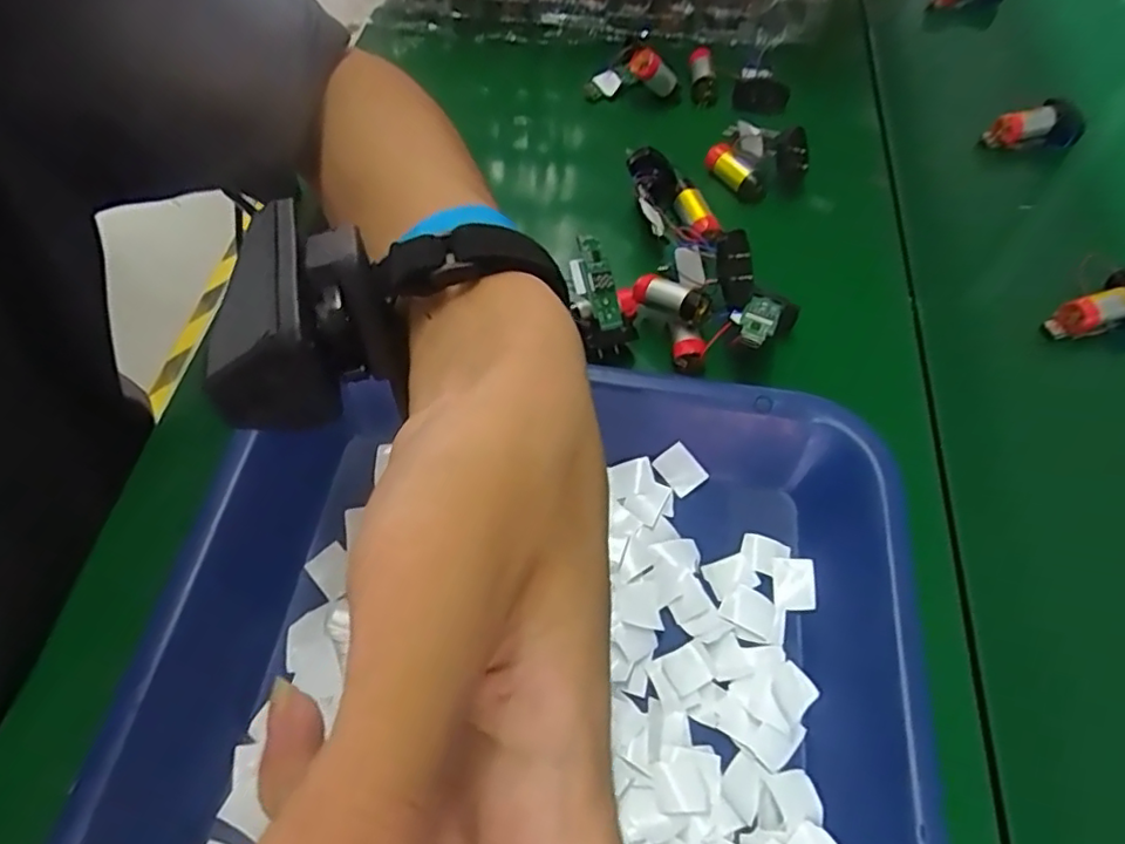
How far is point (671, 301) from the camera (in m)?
0.31
